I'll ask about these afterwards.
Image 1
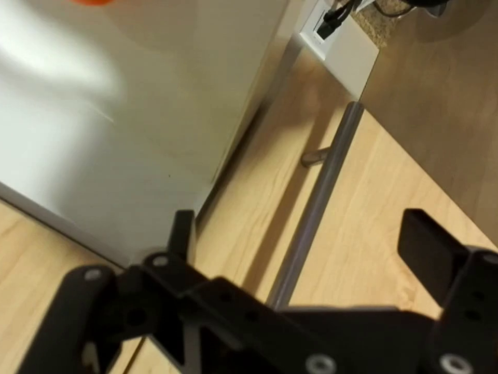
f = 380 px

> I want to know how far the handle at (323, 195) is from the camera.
It's 22.7cm away.
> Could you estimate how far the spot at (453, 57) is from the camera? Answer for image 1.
Roughly 66.4cm from the viewpoint.
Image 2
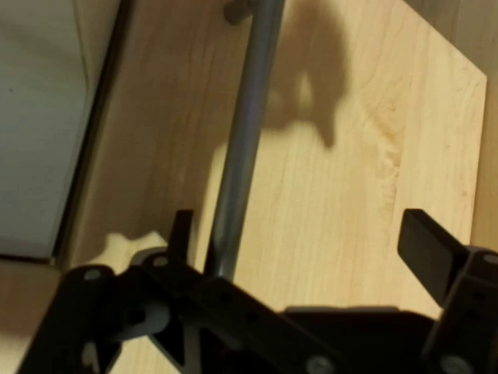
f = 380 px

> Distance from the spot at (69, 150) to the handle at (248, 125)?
Just about 7.0cm.
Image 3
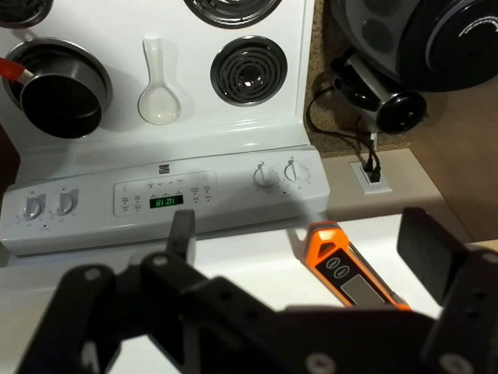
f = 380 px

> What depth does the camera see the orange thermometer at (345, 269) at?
Its depth is about 32.5cm.
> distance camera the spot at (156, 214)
The spot at (156, 214) sits about 85.2cm away.
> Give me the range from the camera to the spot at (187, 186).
Maybe 88.3cm.
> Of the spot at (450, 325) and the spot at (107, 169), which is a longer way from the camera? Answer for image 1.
My answer is the spot at (107, 169).
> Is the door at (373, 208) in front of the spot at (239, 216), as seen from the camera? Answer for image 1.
nope
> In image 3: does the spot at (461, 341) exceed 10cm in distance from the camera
nope
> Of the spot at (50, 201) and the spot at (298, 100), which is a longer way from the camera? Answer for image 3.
That's the spot at (298, 100).
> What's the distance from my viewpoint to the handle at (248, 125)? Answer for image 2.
13.6cm or so.
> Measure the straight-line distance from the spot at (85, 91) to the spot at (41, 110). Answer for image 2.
It comes to 1.7cm.
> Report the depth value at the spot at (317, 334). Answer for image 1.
Close to 8.3cm.
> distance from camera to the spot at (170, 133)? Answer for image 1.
Approximately 20.2cm.
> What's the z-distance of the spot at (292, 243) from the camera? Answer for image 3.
That's 34.9cm.
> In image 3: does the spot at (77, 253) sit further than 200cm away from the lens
nope
